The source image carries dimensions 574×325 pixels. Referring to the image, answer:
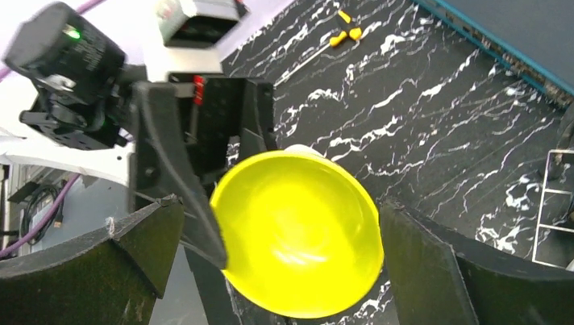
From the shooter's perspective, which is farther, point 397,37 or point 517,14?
point 397,37

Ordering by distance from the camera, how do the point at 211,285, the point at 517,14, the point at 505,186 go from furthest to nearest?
1. the point at 211,285
2. the point at 517,14
3. the point at 505,186

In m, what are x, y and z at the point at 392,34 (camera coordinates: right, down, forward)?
(0.177, -0.216, 0.582)

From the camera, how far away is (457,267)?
0.08 meters

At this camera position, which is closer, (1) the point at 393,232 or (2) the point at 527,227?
(1) the point at 393,232

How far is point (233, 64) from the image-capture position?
0.75 meters

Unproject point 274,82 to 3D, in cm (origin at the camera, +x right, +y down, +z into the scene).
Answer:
(-2.4, -15.2, 66.9)

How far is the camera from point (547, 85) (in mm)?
406

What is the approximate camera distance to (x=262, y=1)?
2.342ft

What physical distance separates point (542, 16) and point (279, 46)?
43.9 centimetres

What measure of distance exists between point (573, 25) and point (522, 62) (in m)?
0.07

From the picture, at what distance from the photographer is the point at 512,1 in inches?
17.99

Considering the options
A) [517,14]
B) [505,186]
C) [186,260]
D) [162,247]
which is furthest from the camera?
[186,260]

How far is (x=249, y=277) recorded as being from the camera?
0.23 meters

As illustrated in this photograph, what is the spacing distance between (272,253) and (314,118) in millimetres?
374

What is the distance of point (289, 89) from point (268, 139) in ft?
1.26

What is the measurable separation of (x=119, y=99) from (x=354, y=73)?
1.317ft

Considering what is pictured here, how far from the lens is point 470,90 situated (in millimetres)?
480

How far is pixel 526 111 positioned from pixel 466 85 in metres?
0.09

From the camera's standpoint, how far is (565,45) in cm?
40.3

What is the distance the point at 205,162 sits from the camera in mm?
283

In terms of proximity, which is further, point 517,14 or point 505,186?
point 517,14

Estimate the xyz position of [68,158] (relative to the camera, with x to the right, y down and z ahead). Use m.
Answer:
(-0.294, -0.005, 0.475)
